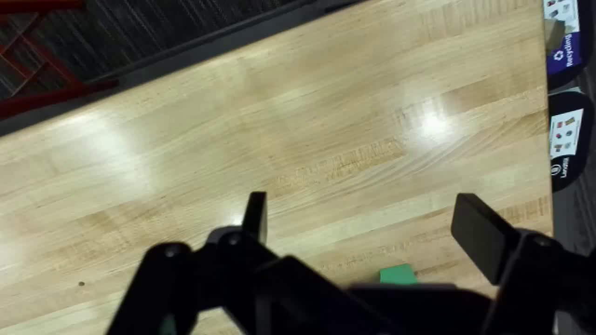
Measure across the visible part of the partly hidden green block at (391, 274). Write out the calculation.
Actual size ≈ 4.0 cm
Edge pixels: (379, 274), (415, 274)
Apparent size = 415 − 379 = 36 px
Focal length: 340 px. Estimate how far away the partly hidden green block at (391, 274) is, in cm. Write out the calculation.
Distance from the camera = focal length × actual size / apparent size = 340 × 4.0 / 36 = 37.8 cm
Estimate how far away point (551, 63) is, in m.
0.804
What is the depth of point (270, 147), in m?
0.347
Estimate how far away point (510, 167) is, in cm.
37.2
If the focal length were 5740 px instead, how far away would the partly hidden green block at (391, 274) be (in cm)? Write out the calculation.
Distance from the camera = focal length × actual size / apparent size = 5740 × 4.0 / 36 = 637.8 cm
